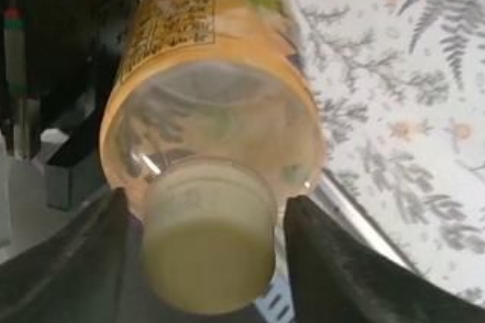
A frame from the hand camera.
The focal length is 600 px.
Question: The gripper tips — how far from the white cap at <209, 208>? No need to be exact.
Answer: 1 in.

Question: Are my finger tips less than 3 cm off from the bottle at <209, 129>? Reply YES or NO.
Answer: YES.

